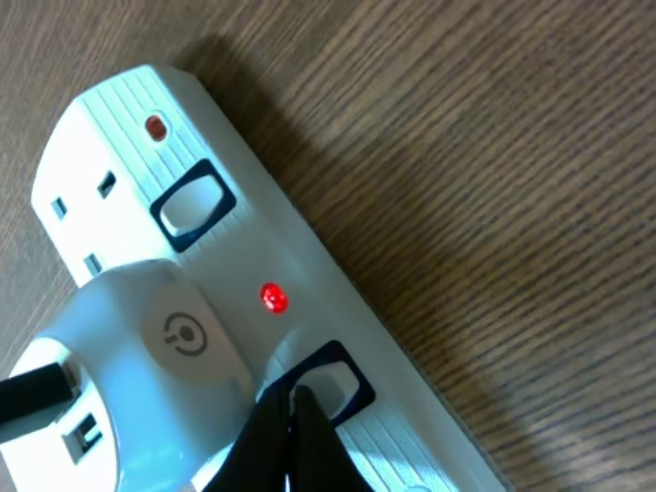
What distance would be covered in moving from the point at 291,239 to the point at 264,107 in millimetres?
39

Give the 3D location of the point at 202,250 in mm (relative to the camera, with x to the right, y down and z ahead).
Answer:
(-30, 1, 105)

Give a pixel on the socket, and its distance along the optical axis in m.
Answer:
(200,233), 0.106 m

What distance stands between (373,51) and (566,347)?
7.6 centimetres

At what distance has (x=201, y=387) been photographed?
7.8 centimetres

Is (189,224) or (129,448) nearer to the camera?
(129,448)

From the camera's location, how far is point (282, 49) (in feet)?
0.371

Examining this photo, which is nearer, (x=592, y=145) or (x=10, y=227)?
(x=592, y=145)

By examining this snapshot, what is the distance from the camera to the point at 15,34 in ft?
0.541

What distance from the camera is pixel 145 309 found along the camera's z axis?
3.13 inches

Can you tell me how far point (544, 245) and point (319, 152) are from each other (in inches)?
2.18

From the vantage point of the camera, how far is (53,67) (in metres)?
0.156

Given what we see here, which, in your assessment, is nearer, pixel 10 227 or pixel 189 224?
pixel 189 224

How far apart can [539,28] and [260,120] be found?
0.067 metres

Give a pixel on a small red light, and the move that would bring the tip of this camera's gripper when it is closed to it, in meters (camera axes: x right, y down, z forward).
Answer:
(272, 297), offset (-0.004, -0.023, 0.005)

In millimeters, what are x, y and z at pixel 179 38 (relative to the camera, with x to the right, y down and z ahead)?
(-44, -61, 128)

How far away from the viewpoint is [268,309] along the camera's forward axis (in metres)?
0.100

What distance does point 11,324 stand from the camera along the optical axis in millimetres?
200

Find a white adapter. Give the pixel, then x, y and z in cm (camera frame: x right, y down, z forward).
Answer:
(152,362), at (-3.0, 2.0, 7.4)

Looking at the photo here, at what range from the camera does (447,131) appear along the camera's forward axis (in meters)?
0.098
